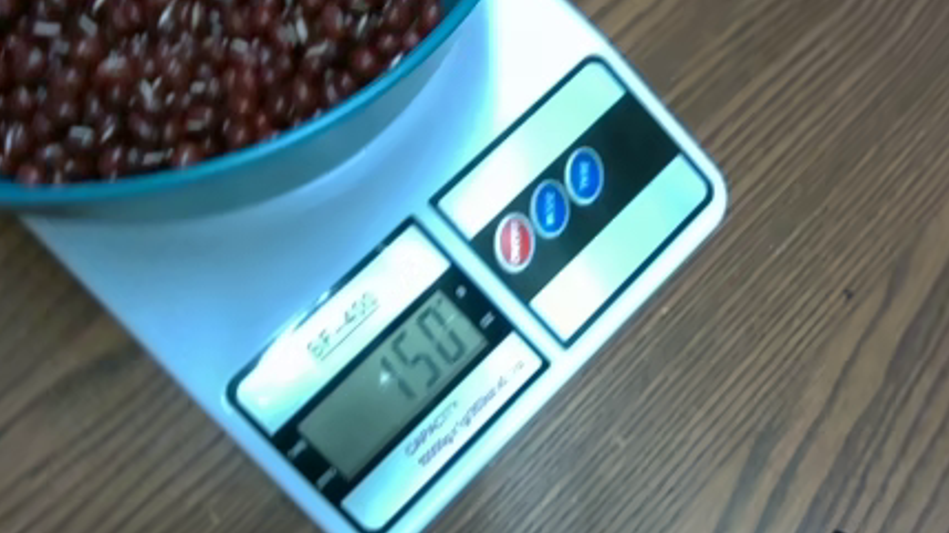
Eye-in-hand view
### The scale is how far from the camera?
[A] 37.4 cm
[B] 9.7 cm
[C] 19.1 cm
[C]

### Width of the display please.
2.0 cm.

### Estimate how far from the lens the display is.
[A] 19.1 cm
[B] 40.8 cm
[A]

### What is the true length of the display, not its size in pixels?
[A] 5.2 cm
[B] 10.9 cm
[A]

